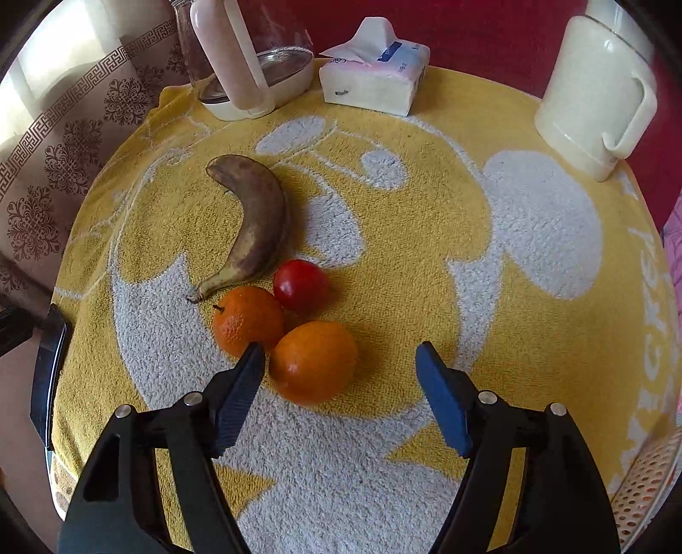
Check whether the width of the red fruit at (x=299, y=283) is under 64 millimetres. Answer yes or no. yes
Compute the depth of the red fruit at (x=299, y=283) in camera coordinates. roughly 136 millimetres
